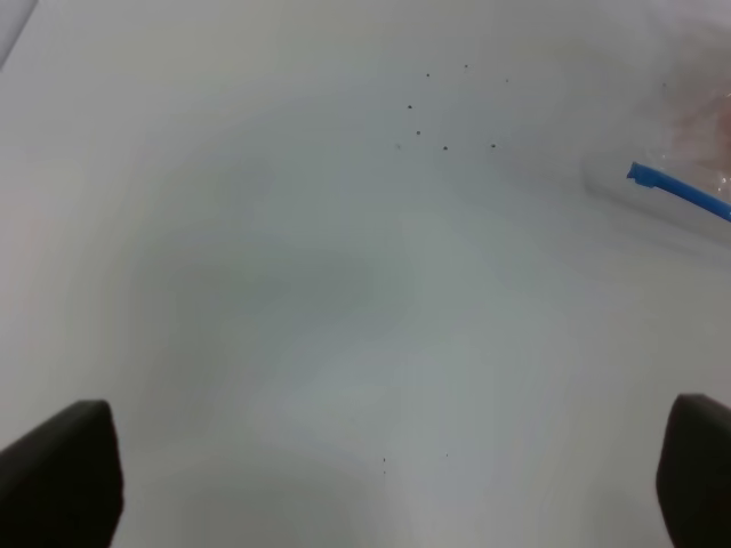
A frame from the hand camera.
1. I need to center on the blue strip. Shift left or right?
Right.
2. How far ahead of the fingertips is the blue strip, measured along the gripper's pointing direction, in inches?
11.9 inches.
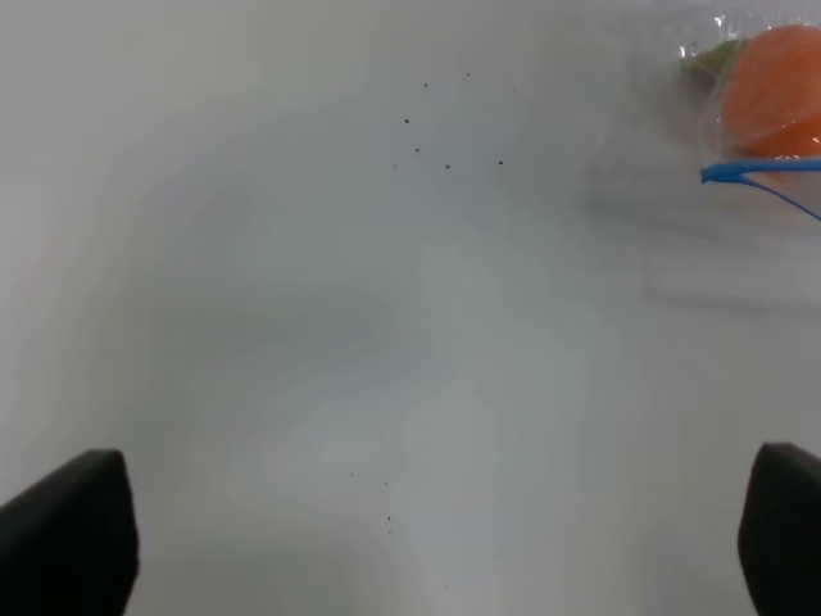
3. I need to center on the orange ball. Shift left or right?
Right.
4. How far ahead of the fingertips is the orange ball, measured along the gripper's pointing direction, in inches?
13.5 inches.
